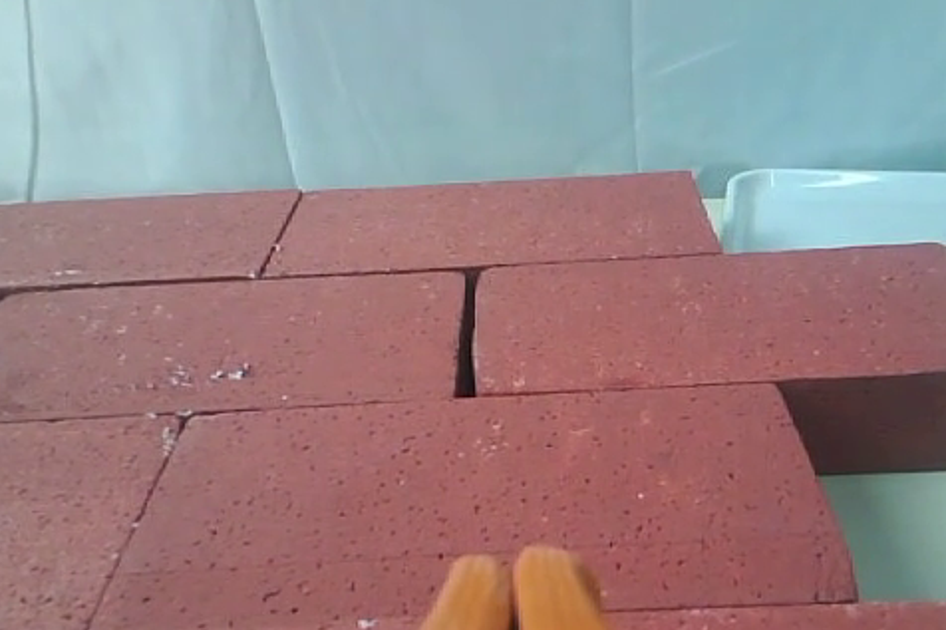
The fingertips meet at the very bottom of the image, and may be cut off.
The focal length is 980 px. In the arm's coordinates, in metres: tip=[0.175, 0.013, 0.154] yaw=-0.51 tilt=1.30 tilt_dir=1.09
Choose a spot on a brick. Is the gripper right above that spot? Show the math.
Brick: at (903, 366)
Where the gripper would land: below the picture
Gap right in the picture ≈ 0.144 m
Gap up in the picture ≈ 0.242 m
Picture right, in the arm's axes = (cos(yaw), sin(yaw)) = (cos(-0.51), sin(-0.51)) = (0.873, -0.488)
Picture up, in the arm's axes = (-sin(yaw), cos(yaw)) = (0.488, 0.873)
Move = gap right * picture right + gap up * picture up = 0.144 * (0.873, -0.488) + 0.242 * (0.488, 0.873) = (0.244, 0.141) m
Goal = tip + move = (0.175, 0.013) + (0.244, 0.141) = (0.419, 0.154) m
Distance to move = sqrt(0.244^2 + 0.141^2) = 0.282 m
Lined up (within 0.02 m)? 0.282 >= 0.02, so no
